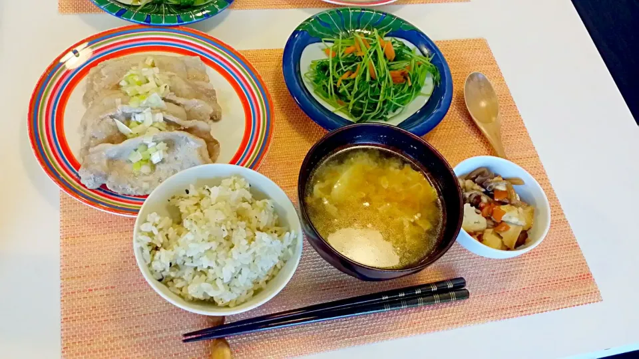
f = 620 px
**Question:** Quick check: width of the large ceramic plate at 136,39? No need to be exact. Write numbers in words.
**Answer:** eight inches

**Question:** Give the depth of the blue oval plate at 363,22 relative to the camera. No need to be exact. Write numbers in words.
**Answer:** twenty-four inches

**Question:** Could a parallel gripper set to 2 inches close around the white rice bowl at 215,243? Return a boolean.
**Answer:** false

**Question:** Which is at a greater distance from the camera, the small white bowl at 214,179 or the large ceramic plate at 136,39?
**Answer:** the large ceramic plate

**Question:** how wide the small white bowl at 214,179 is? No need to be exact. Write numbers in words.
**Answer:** five inches

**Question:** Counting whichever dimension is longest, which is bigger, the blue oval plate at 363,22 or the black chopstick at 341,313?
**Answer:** the black chopstick

